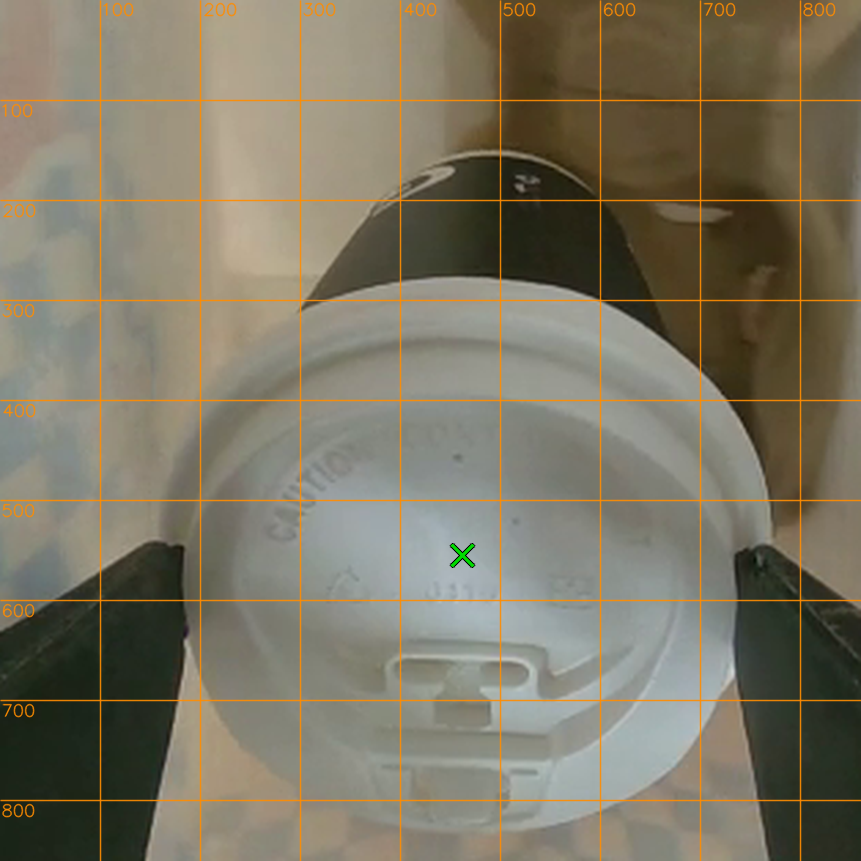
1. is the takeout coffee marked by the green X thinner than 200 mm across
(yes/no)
yes
